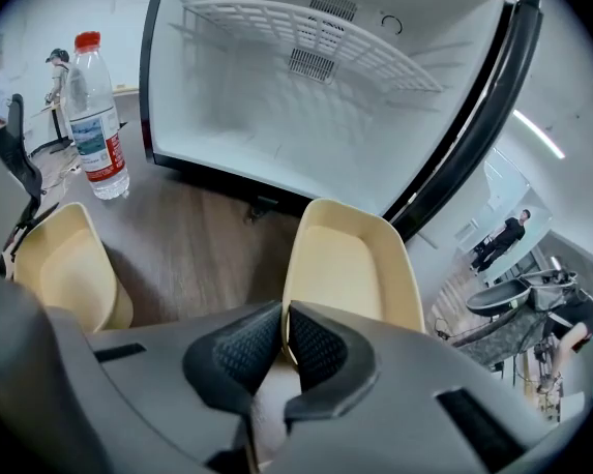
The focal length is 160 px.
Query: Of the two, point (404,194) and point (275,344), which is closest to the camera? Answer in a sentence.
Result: Point (275,344) is the nearer one.
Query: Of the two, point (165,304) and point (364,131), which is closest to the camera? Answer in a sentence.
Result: Point (165,304) is the nearer one.
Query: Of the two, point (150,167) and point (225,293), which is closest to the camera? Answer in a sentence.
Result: Point (225,293) is the nearer one.
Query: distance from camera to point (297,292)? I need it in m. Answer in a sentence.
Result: The camera is 0.143 metres from point (297,292).
